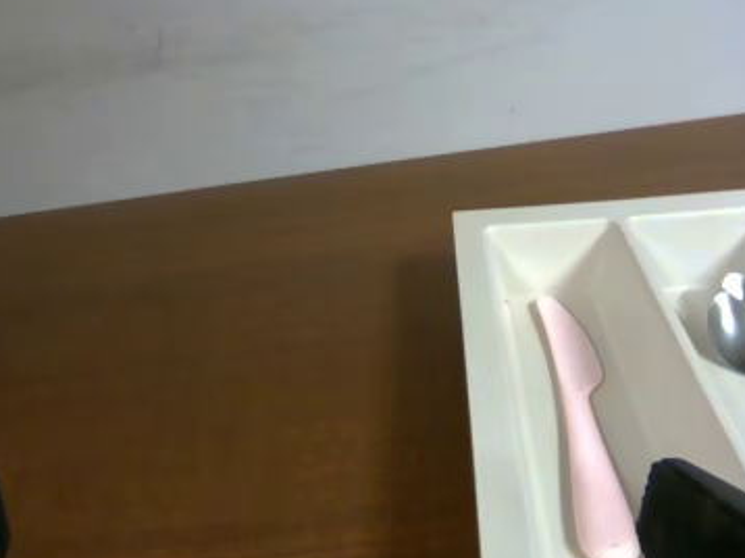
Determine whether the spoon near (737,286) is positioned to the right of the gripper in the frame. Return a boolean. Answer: true
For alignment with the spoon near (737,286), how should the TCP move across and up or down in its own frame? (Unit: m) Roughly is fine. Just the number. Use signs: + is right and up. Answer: 0.22, -0.10
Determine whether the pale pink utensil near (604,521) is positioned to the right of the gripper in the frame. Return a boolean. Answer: true
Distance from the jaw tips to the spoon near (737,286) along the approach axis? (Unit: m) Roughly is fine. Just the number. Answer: 0.24
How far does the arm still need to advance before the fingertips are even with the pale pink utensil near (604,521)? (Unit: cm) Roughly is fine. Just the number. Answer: 13
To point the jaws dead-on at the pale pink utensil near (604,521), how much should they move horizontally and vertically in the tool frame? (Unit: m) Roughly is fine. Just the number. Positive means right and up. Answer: 0.11, -0.14
